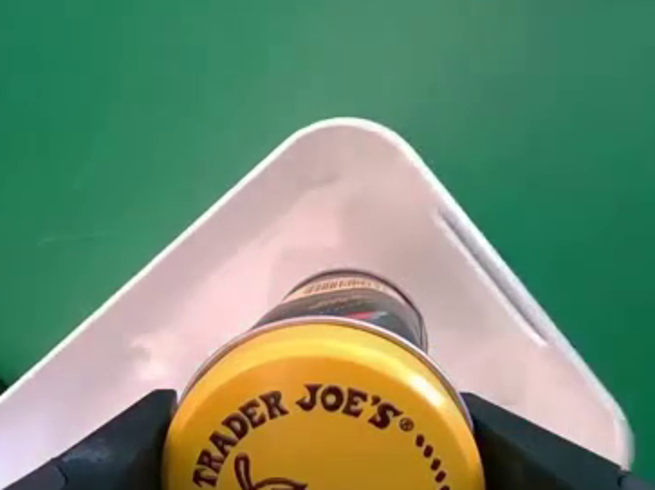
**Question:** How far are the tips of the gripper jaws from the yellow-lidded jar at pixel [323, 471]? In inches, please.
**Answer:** roughly 1.1 inches

